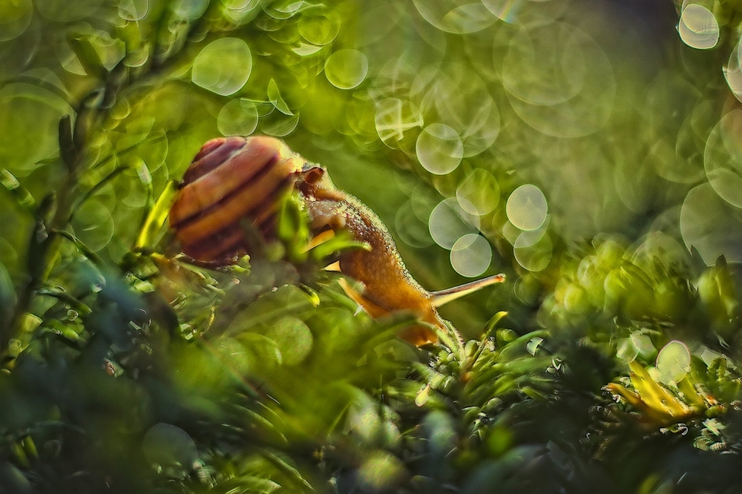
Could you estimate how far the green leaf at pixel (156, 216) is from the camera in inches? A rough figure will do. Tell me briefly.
5 inches, roughly.
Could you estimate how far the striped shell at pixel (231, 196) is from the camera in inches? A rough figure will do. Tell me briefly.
5 inches, roughly.
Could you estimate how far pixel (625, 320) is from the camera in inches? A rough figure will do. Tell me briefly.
5 inches, roughly.
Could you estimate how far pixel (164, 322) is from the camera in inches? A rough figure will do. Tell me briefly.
4 inches, roughly.
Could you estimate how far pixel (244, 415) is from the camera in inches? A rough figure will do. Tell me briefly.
4 inches, roughly.
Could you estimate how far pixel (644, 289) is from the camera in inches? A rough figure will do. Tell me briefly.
5 inches, roughly.
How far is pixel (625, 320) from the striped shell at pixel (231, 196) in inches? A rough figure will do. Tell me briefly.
approx 2 inches
